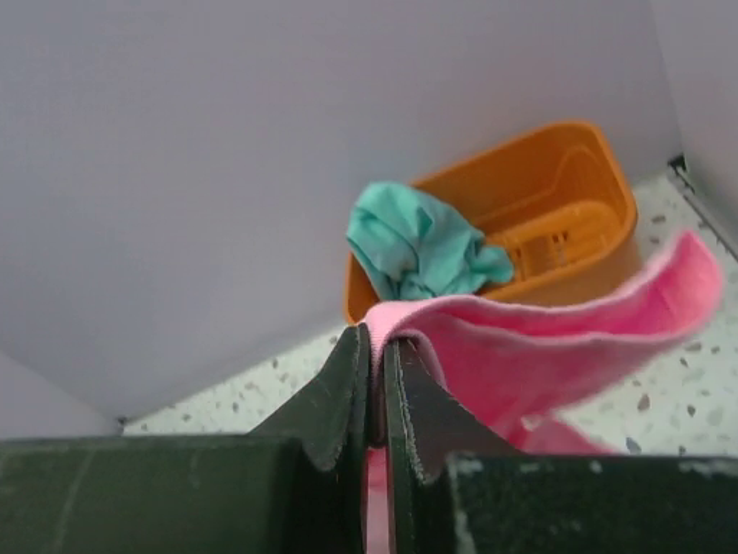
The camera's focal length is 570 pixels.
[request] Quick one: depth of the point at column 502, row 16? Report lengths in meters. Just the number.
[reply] 0.698
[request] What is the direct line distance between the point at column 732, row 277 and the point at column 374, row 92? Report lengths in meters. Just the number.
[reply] 0.508
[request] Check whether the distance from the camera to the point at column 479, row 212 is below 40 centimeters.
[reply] nope
